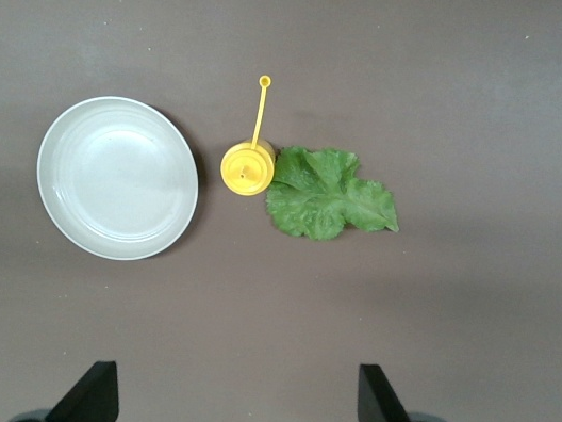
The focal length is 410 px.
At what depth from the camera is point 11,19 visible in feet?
1.579

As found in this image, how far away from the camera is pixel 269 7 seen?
1.550 ft

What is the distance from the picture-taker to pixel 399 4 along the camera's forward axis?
0.469 meters

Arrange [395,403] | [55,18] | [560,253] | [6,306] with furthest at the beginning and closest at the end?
[6,306] > [560,253] > [55,18] > [395,403]

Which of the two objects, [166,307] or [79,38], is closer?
[79,38]

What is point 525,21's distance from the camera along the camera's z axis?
0.471m

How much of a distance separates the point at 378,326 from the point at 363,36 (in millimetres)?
361

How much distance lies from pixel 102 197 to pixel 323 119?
0.955 feet

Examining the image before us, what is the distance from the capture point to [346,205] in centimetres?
50.1

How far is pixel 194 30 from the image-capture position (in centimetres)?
47.9

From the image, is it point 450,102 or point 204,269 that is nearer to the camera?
point 450,102

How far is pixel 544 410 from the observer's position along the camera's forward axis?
22.26 inches

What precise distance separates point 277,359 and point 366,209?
240mm

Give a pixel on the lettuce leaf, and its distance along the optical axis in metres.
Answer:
[330, 193], 0.504 metres

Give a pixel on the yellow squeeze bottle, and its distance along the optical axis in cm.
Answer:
[247,166], 35.7 cm

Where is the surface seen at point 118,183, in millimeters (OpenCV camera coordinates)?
(-204, -34, 511)

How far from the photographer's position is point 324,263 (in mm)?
532

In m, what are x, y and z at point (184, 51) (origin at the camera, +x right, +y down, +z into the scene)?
(-0.113, -0.186, 0.484)

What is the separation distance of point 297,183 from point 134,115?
21.0 centimetres

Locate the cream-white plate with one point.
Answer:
(117, 177)
